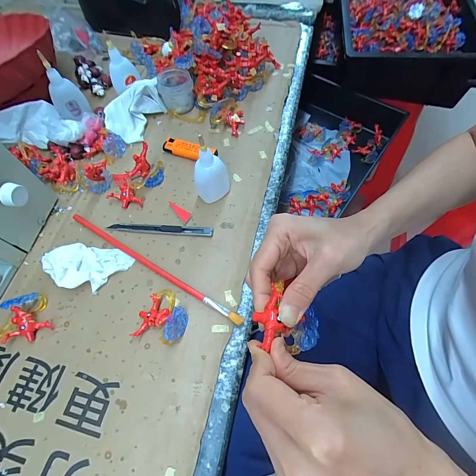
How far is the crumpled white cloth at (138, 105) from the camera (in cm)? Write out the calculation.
Opposite edges: (104, 123), (157, 79)
Physical span across the view ≈ 10.5 cm
Apparent span = √((157 − 104)² + (123 − 79)²) = 69 px
Focal length ≈ 290 px
Distance = focal length × physical span ÷ apparent span = 290 × 10.5 ÷ 69 = 44.1 cm
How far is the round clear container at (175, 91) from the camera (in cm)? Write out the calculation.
Opposite edges: (176, 67), (176, 114)
Physical span across the view ≈ 7.3 cm
Apparent span = 114 − 67 = 47 px
Distance = focal length × physical span ÷ apparent span = 290 × 7.3 ÷ 47 = 45.0 cm
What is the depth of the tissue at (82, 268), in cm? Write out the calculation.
Opposite edges: (42, 256), (127, 270)
Physical span across the view ≈ 10.4 cm
Apparent span = √((127 − 42)² + (270 − 256)²) = 86 px
Distance = focal length × physical span ÷ apparent span = 290 × 10.4 ÷ 86 = 35.1 cm
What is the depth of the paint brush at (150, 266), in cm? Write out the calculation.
Opposite edges: (73, 214), (242, 322)
Physical span across the view ≈ 24.3 cm
Apparent span = √((242 − 73)² + (322 − 214)²) = 201 px
Distance = focal length × physical span ÷ apparent span = 290 × 24.3 ÷ 201 = 35.1 cm
